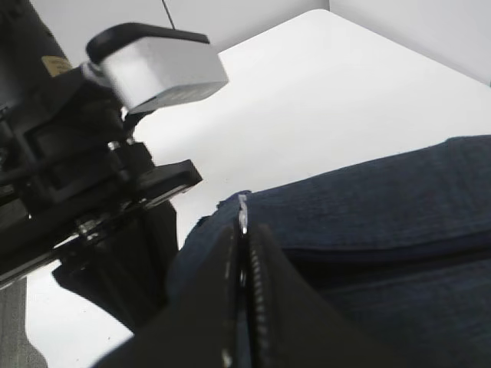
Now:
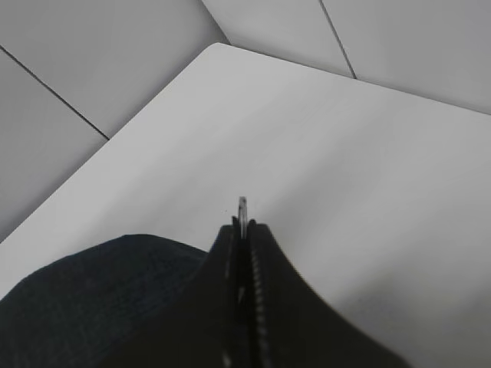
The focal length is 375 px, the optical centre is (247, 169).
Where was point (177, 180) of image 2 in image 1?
[278, 130]
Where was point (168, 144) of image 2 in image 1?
[263, 95]
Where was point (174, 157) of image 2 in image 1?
[272, 109]
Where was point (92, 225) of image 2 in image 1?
[172, 145]
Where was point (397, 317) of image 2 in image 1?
out of view
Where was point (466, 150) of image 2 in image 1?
out of view
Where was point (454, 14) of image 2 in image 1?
out of view
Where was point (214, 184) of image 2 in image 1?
[324, 145]
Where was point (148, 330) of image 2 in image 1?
on the gripper
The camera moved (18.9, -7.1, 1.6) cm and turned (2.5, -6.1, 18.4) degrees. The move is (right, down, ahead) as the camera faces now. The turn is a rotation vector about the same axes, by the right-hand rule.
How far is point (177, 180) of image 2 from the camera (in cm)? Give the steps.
In image 1: (278, 130)
Lens distortion: small
Without the rotation = (278, 130) rotated by (-2.5, 6.1, -18.4) degrees = (306, 132)
Shift in x = 306 - 177 = 129 px
Pixels from centre = 306 - 247 = 59 px
Depth = (focal length * move right - pixels from centre * move ahead) / shift = (375 * 18.9 - 59 * 1.6) / 129 = (7087.5 - 94.4) / 129 = 6993.1 / 129 = 54.2 cm
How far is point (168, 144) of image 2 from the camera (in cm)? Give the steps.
In image 1: (263, 95)
Lens distortion: small
Without the rotation = (263, 95) rotated by (-2.5, 6.1, -18.4) degrees = (281, 104)
Shift in x = 281 - 168 = 113 px
Pixels from centre = 281 - 247 = 34 px
Depth = (focal length * move right - pixels from centre * move ahead) / shift = (375 * 18.9 - 34 * 1.6) / 113 = (7087.5 - 54.4) / 113 = 7033.1 / 113 = 62.2 cm
